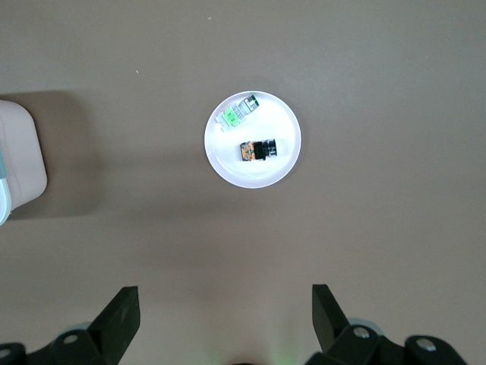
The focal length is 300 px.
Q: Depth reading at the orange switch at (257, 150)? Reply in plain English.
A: From where the picture was taken, the orange switch at (257, 150) is about 55.6 cm away.
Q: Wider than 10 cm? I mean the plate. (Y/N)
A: Y
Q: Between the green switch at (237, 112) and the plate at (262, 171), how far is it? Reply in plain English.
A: Going straight from the plate to the green switch at (237, 112) covers 12.6 cm.
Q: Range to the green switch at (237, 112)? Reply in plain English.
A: The estimated depth of the green switch at (237, 112) from the camera is 54.0 cm.
